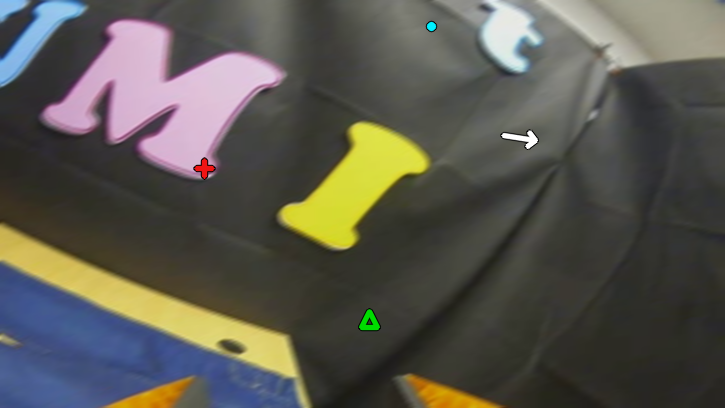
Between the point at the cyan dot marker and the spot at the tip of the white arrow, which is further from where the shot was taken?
The spot at the tip of the white arrow.
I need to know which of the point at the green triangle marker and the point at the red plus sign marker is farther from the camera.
The point at the green triangle marker.
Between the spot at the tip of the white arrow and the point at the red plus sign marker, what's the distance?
666 millimetres.
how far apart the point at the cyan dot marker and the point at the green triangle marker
680 millimetres.
